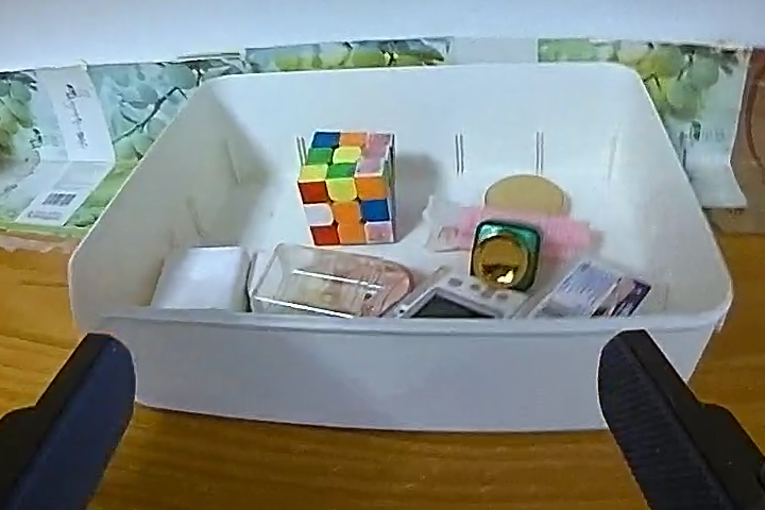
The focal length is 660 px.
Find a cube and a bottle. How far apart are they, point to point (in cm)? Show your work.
Cube: at (347, 188), depth ≈ 40.7 cm
Bottle: at (505, 256), depth ≈ 35.2 cm
Difference in the image plane ≈ 9.4 cm
Depth difference = 40.7 − 35.2 = 5.5 cm
Distance = √(difference in the image plane² + depth difference²) = √(9.4² + 5.5²) = 10.9 cm
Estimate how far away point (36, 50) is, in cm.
52.6
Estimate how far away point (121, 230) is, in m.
0.353
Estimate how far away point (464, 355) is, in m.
0.260
